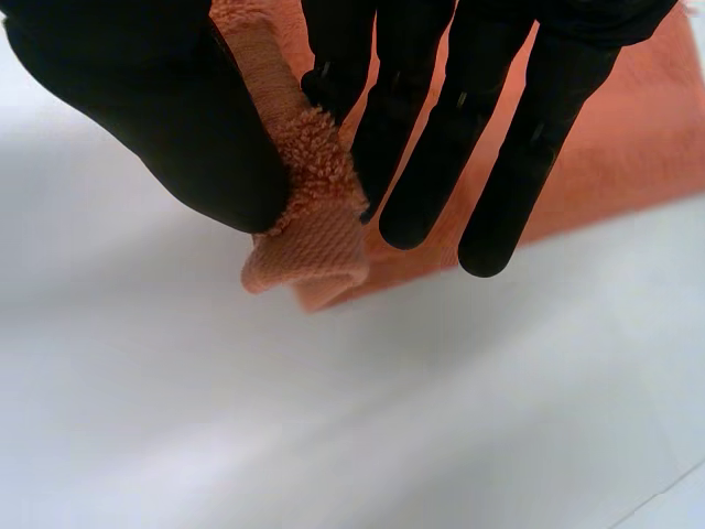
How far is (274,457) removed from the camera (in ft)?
0.748

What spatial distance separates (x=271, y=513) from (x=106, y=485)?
85 mm

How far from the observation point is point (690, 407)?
24.7cm

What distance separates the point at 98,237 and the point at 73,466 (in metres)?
0.117

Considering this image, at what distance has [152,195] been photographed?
0.714ft

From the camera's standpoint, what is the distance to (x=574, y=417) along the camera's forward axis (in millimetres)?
241

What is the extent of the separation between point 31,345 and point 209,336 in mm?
88

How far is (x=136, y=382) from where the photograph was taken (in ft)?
0.725

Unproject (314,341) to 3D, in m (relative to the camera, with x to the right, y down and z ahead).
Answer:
(-0.018, 0.042, 0.228)

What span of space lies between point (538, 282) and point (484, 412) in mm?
77

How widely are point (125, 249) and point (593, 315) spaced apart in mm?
252

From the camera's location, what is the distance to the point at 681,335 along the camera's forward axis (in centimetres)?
24.6

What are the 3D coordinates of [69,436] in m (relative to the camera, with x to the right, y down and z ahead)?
(-0.141, 0.089, 0.217)

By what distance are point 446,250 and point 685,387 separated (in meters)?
0.163

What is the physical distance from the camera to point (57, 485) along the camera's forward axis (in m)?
0.217

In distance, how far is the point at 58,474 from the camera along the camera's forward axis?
0.217 metres

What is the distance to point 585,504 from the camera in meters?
0.244

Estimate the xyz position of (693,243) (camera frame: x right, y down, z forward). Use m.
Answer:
(0.200, -0.010, 0.249)
